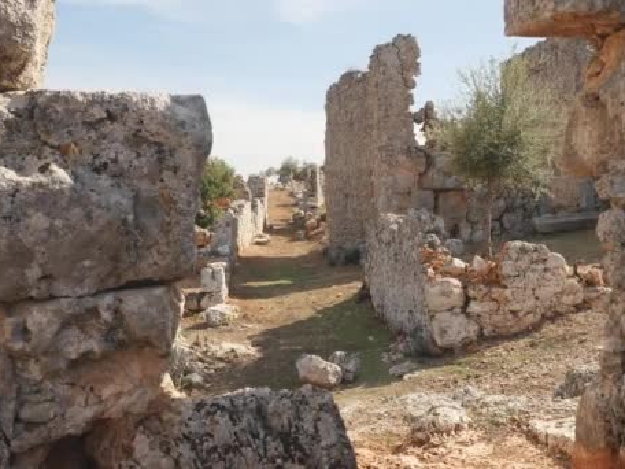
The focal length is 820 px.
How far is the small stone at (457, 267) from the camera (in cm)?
1158.6
